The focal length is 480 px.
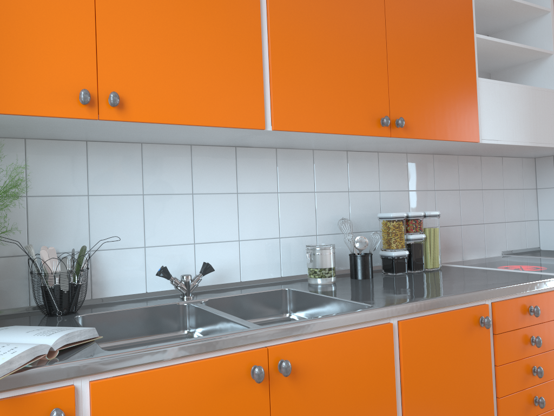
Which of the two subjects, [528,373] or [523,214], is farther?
[523,214]

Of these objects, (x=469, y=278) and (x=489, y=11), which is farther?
(x=489, y=11)

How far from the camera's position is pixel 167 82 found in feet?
4.57

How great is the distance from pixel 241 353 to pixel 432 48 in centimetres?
148

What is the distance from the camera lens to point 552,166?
9.12 feet

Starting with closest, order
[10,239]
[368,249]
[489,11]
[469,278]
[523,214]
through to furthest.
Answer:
1. [10,239]
2. [469,278]
3. [368,249]
4. [489,11]
5. [523,214]

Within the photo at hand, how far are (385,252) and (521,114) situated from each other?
0.95 metres

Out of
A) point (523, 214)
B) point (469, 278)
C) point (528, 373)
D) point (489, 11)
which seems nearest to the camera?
point (528, 373)

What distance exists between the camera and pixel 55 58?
1247mm

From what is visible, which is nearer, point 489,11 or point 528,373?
point 528,373

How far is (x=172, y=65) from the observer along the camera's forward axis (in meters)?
1.40

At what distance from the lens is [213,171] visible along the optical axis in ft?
6.05

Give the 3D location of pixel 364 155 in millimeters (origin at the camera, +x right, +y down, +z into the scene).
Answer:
(474, -220, 2220)

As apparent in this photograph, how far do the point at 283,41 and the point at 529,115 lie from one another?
4.55 ft

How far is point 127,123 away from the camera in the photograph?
53.5 inches

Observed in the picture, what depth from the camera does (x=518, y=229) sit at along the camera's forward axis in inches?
109

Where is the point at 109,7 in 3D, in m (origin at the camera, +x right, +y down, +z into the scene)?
(-0.42, -0.54, 1.32)

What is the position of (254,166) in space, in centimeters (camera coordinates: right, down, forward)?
(-3, -15, 193)

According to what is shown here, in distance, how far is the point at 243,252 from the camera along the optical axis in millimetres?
1890

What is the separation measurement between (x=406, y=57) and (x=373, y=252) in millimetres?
870

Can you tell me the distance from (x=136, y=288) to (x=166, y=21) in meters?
0.89

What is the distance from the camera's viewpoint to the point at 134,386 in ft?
3.29

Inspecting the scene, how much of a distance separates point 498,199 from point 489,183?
0.38 feet
